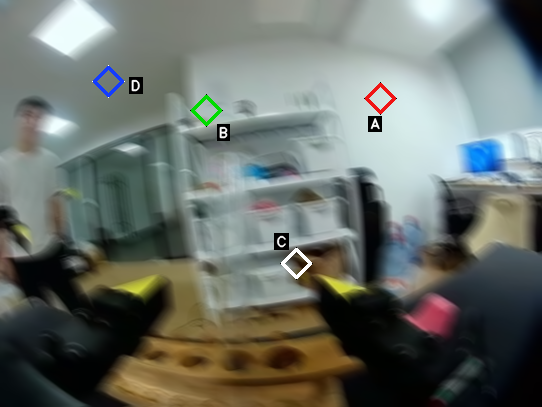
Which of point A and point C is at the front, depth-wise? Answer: Point C is closer to the camera.
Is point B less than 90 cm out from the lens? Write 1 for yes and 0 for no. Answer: 0
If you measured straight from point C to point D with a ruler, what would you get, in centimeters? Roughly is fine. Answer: approx 302 cm
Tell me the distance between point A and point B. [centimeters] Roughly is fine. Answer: That's roughly 183 cm.
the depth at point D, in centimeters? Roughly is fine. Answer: That's 165 cm.
